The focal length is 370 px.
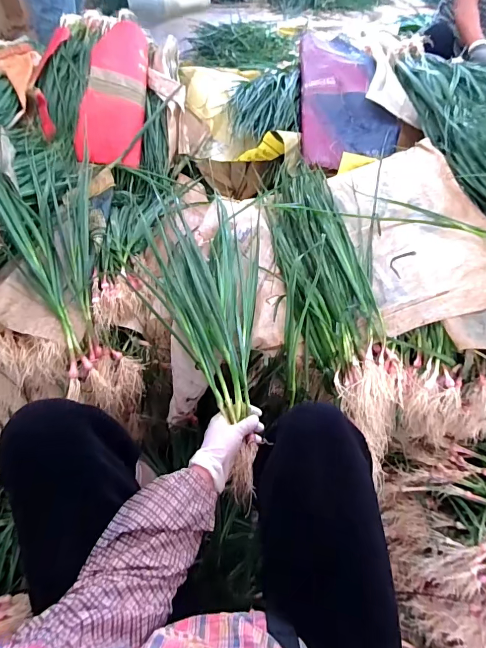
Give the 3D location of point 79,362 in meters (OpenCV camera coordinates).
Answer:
(-0.298, 0.068, 0.675)

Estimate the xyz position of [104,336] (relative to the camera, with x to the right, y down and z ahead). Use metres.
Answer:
(-0.265, 0.022, 0.702)

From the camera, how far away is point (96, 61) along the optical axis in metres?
0.941

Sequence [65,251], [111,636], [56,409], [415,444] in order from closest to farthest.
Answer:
[111,636] → [56,409] → [65,251] → [415,444]

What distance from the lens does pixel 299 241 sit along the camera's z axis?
0.817 meters

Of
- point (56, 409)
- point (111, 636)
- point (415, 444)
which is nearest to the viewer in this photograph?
point (111, 636)

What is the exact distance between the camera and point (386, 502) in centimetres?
82.8

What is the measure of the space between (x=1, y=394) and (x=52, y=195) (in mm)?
421

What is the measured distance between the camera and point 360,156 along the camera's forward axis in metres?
0.941

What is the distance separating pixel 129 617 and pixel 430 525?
0.629 m

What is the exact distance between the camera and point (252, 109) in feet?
3.241

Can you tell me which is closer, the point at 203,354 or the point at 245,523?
the point at 203,354

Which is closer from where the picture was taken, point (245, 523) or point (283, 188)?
point (245, 523)

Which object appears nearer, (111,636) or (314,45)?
(111,636)

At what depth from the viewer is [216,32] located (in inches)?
86.66

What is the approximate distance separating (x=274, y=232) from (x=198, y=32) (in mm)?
2171

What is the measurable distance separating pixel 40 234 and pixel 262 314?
1.561ft

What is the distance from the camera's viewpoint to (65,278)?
71.0 cm

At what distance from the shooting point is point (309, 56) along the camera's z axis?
1094 millimetres

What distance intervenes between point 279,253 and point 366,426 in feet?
1.239

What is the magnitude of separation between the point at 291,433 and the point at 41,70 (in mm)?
1114

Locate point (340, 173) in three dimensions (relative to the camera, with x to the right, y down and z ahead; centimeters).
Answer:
(25.0, -39.0, 93.1)

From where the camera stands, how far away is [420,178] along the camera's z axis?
0.837m
